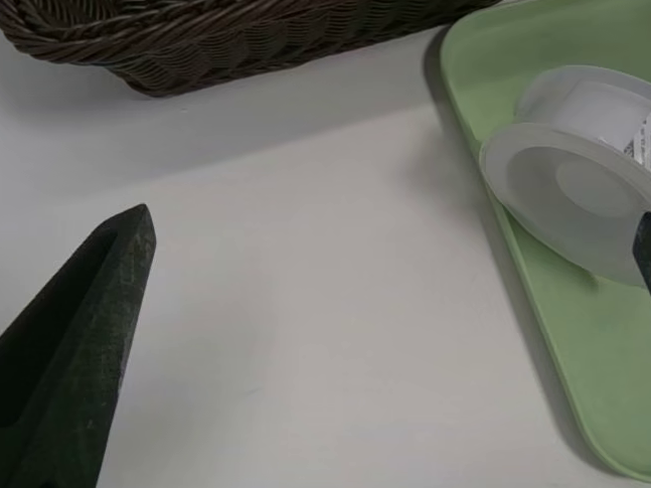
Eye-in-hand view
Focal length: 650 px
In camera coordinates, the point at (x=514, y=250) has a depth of 326 mm.
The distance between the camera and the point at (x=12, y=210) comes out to 363 mm.
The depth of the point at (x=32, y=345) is 86 mm.
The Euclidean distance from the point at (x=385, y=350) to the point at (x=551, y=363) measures 82 mm.
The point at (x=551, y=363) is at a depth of 317 mm.
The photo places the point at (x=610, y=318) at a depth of 321 mm.
